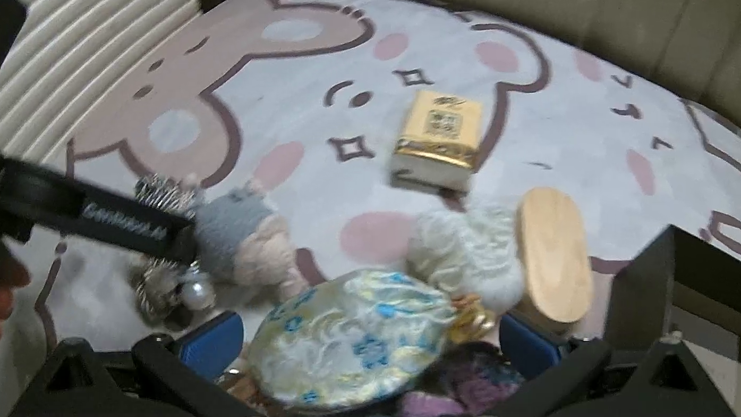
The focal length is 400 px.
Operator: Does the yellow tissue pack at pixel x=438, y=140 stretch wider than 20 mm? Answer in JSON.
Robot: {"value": true}
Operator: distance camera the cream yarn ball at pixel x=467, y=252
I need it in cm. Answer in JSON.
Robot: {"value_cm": 20.7}
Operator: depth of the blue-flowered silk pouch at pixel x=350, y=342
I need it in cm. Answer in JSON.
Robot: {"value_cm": 16.7}
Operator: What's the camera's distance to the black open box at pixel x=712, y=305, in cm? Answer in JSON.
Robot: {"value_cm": 20.5}
